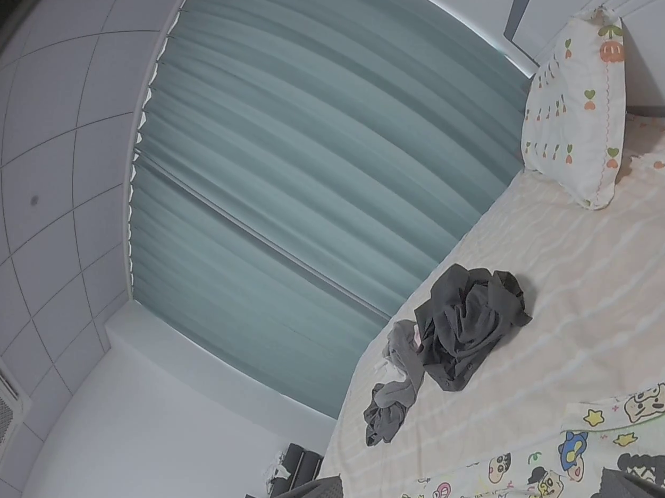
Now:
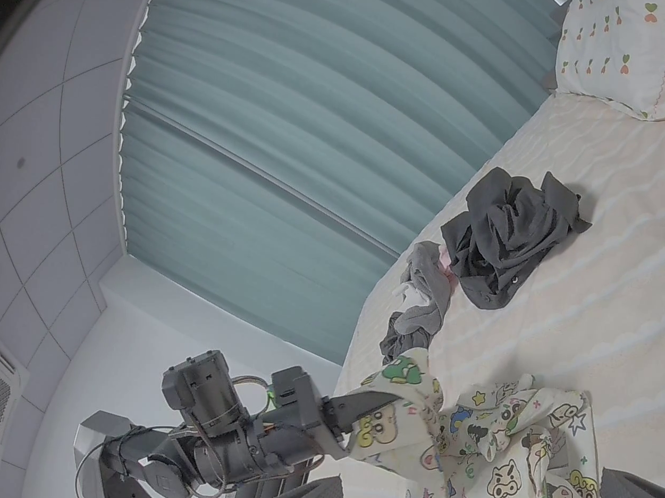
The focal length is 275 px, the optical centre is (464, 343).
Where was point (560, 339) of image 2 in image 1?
[497, 427]
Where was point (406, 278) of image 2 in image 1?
[387, 353]
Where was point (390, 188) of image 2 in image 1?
[379, 256]
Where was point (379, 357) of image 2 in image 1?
[364, 424]
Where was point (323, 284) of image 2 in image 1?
[318, 343]
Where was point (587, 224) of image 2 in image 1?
[528, 318]
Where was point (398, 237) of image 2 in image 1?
[388, 300]
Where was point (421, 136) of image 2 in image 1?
[406, 209]
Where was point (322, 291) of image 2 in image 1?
[317, 349]
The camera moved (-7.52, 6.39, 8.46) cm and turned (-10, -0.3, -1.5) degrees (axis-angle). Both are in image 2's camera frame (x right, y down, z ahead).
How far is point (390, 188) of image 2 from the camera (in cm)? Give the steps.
In image 1: (379, 256)
Lens distortion: too large to triangulate
Depth by eye: about 143.5 cm
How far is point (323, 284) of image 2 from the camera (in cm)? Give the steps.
In image 1: (318, 343)
Lens distortion: too large to triangulate
Depth by eye: about 198.7 cm
